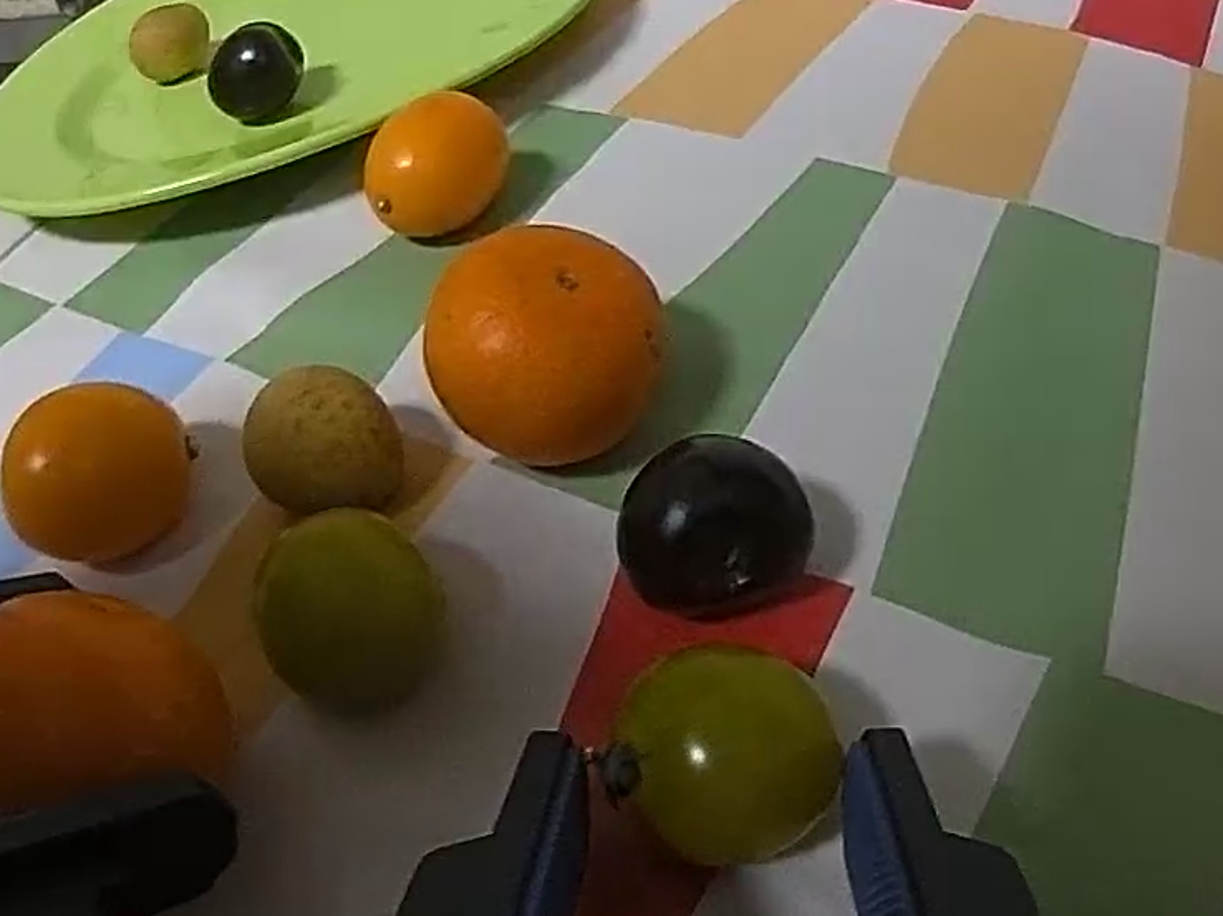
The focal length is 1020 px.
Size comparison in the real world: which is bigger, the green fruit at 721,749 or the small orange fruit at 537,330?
the small orange fruit
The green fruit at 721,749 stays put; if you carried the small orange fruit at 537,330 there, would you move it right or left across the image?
right
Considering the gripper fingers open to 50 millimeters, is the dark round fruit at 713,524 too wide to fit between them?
no
